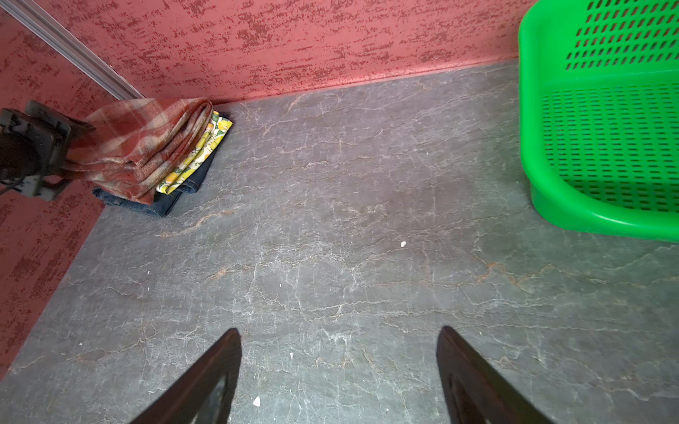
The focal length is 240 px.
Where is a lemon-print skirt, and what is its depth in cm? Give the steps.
Position in the image: (220, 124)
Edge pixels: (166, 193), (223, 117)
Span in pixels = sqrt((223 - 166)^2 + (193 - 117)^2) = 95 px
Physical span: about 17.7 cm
Depth = focal length * physical span / span in pixels = 240 * 17.7 / 95 = 44.7 cm
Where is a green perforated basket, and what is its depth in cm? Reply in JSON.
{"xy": [597, 50], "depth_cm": 27.9}
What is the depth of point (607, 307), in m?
0.214
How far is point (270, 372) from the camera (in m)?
0.282
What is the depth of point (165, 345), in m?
0.341
